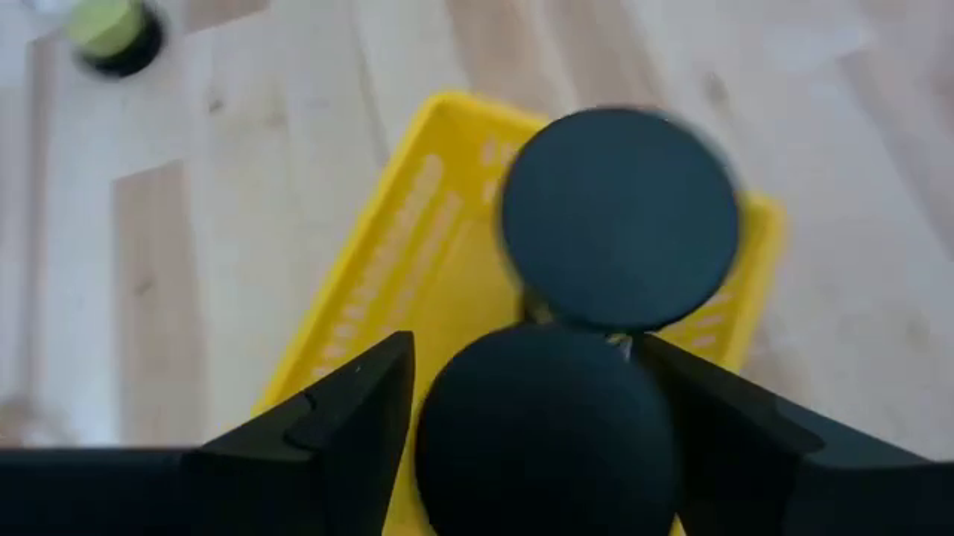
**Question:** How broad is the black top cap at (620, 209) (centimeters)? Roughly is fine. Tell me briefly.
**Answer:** Around 4 cm, I'd say.

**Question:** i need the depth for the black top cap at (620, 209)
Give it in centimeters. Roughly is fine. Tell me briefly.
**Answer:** Looks like 9 cm.

